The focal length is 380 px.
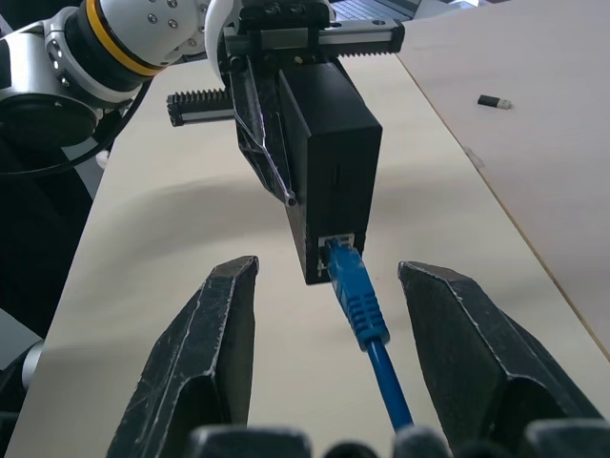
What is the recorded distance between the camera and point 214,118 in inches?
7.08

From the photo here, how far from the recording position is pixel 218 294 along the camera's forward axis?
73 millimetres

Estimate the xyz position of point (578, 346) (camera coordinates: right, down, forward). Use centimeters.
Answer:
(17.4, 7.4, 23.3)

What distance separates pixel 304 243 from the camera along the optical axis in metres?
0.121

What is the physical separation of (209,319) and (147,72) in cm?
22.6

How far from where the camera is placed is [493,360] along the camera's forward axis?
0.061m

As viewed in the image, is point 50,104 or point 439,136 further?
point 439,136

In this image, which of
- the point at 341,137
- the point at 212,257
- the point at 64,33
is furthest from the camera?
the point at 212,257

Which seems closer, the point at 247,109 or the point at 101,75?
the point at 247,109

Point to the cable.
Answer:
(356, 286)

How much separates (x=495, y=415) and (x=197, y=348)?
51 millimetres

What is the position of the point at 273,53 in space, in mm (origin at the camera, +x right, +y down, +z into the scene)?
(-10, -65, 140)

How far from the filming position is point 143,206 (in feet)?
1.204

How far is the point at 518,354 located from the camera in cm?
6.1

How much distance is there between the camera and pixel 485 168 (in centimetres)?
35.0

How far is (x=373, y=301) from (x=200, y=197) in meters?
0.291

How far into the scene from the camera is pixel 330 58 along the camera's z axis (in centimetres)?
14.6

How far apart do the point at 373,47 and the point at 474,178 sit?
0.766 feet
